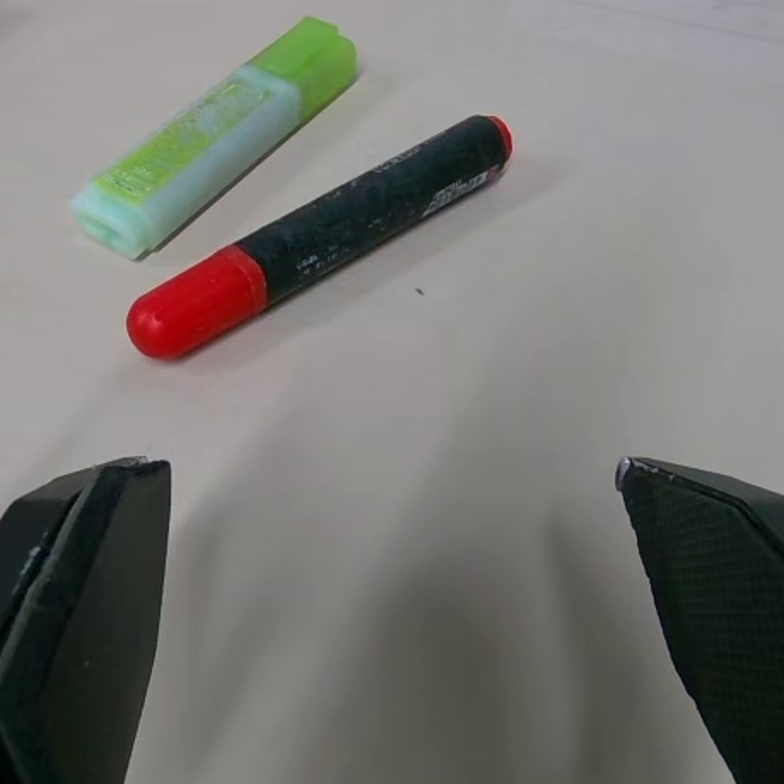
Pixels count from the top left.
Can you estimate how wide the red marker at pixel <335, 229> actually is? ~0.016 m
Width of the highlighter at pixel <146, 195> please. ~0.023 m
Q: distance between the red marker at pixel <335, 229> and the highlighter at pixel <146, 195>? ~0.050 m
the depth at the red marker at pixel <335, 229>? ~0.164 m
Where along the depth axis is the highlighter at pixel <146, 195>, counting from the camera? ~0.171 m
